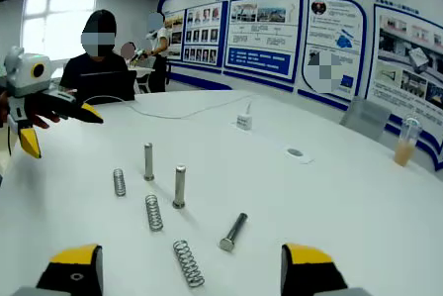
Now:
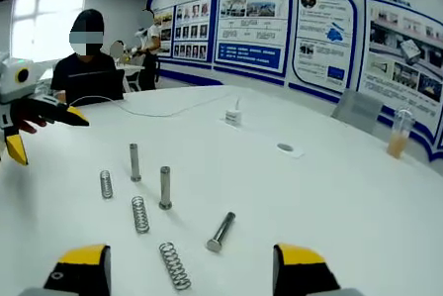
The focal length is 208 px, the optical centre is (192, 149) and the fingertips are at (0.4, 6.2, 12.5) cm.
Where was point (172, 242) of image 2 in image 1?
[186, 240]
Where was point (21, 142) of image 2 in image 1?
[35, 135]
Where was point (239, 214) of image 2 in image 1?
[250, 215]
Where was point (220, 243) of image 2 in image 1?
[232, 242]
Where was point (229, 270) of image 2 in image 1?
[240, 269]
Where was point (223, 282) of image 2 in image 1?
[234, 281]
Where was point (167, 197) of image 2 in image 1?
[181, 196]
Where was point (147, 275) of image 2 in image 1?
[160, 272]
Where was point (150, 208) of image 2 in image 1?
[164, 207]
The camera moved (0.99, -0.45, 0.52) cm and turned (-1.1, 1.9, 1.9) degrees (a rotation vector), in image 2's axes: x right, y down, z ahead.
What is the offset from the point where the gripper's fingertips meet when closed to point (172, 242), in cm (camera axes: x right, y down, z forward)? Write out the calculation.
Same point in image 1: (186, 240)
Lens distortion: small
Corrected for the turn = (186, 240) rotated by (1.1, -1.9, -1.9) degrees = (182, 236)
Shift in x = 182 − 172 = 10 px
Pixels from centre = 182 − 192 = -10 px
Depth = (focal length × move right − pixels from centre × move ahead) / shift = (208 × 0.99 − (-10) × 0.52) / 10 = (205.92 − (-5.2)) / 10 = 211.12 / 10 = 21.1 cm
Right of the camera ≈ -2.2 cm
Down from the camera ≈ 10.1 cm
Offset = (right, down, depth) − fingertips = (-2.2, 10.1, 21.1) − (0.4, 6.2, 12.5) = (-2.6, 3.9, 8.6) cm
Would the fingertips close on that exact spot? no
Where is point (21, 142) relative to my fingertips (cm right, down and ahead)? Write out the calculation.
Same point in image 1: (35, 135)
Lens distortion: too large to triangulate
Depth ≈ 20.0 cm
Right of the camera ≈ -22.0 cm
Down from the camera ≈ -0.9 cm
Offset = (right, down, depth) − fingertips = (-22.0, -0.9, 20.0) − (0.4, 6.2, 12.5) = (-22.4, -7.1, 7.5) cm
Would the fingertips close on that exact spot? no
